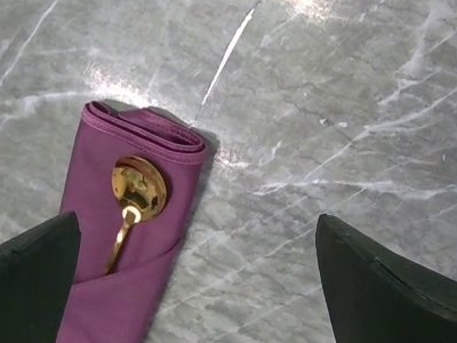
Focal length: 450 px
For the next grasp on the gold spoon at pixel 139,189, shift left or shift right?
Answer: Easy: left.
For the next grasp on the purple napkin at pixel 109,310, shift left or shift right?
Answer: Easy: left.
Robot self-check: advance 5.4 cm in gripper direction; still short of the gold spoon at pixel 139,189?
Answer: yes
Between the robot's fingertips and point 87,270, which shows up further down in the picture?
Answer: Point 87,270 is further down in the picture.
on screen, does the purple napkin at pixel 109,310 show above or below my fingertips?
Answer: The purple napkin at pixel 109,310 appears below the fingertips in the image.
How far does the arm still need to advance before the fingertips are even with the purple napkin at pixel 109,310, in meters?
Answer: About 0.045 m along the axis.
